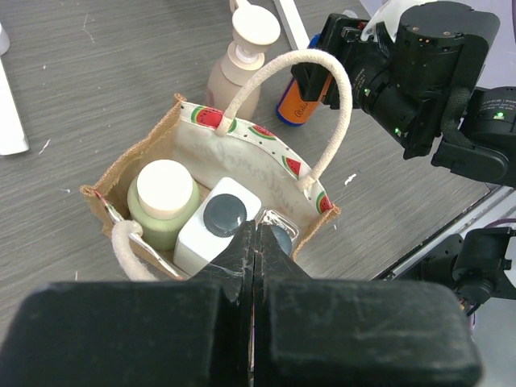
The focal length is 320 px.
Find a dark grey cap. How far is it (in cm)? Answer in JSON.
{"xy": [219, 222], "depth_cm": 25.5}
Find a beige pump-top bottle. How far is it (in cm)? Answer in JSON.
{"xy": [243, 60], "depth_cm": 33.3}
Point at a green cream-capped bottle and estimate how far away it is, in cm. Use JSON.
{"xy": [163, 202], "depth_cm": 27.0}
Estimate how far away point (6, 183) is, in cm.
37.9
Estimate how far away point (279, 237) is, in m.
0.26
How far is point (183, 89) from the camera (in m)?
0.49
